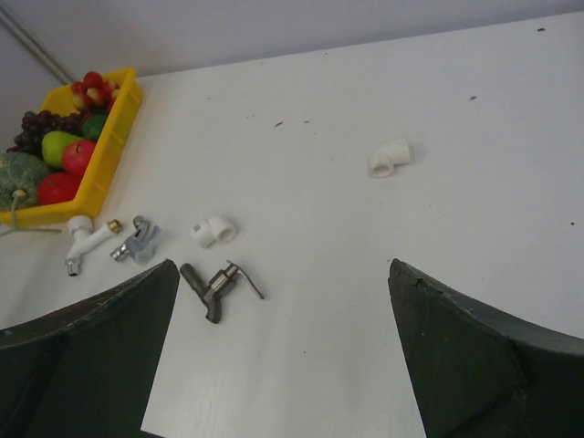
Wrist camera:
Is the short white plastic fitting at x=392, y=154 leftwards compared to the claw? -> No.
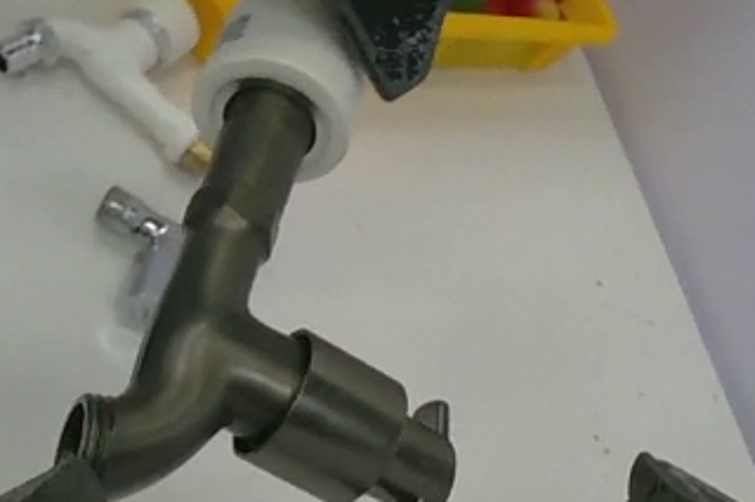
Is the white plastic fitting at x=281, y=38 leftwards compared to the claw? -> Yes.
